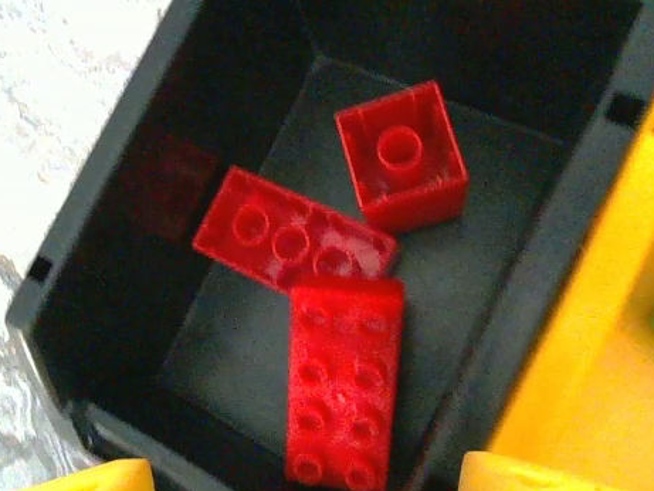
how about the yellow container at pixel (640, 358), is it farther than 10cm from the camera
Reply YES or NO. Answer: YES.
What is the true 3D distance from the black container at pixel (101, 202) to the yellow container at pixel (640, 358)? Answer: ~16.9cm.
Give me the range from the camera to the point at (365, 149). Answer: ~17.7cm.
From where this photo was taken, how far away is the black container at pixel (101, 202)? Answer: ~14.6cm.
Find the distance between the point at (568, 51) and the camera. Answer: ~15.2cm.
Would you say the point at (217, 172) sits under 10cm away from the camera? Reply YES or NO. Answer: NO.
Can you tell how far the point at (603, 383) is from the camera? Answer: ~17.7cm.
